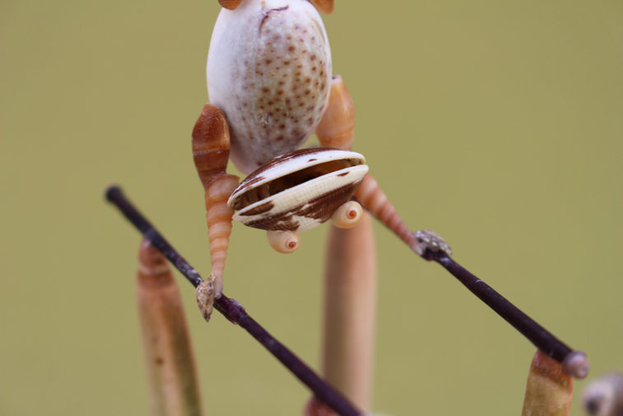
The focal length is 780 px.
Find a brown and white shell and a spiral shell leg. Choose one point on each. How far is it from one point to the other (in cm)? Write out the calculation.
Brown and white shell: pixel (298, 189), depth ≈ 11.3 cm
Spiral shell leg: pixel (214, 196), depth ≈ 12.2 cm
Offset across the image ≈ 1.3 cm
Depth offset = 12.2 - 11.3 = 0.9 cm
Straight-line distance = √(offset across the image² + depth offset²) = √(1.3² + 0.9²) = 1.6 cm
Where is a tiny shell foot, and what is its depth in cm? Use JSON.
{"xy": [206, 297], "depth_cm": 11.7}
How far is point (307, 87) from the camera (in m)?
0.121
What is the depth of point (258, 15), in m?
0.119
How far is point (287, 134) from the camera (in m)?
0.125
